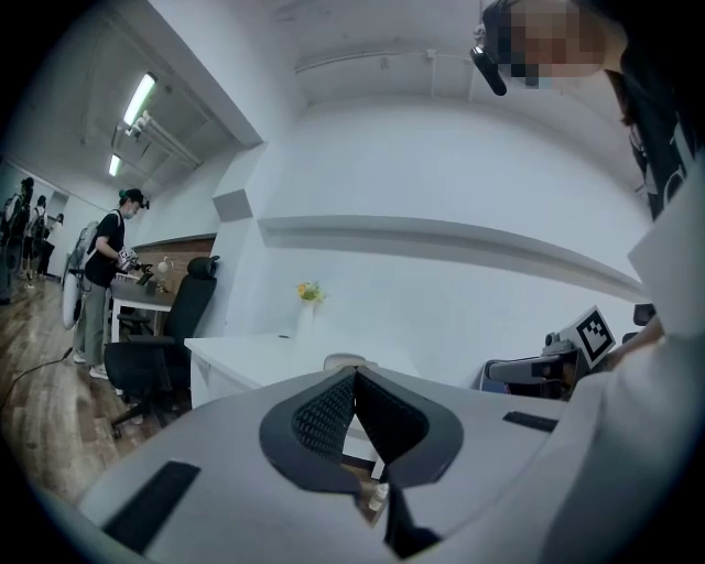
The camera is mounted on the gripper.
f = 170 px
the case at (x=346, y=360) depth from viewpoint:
483 mm.
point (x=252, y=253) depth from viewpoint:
1067 mm.
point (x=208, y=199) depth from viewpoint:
1433 mm.
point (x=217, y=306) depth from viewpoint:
942 mm.
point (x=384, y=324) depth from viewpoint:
882 mm.
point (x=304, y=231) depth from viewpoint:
1119 mm.
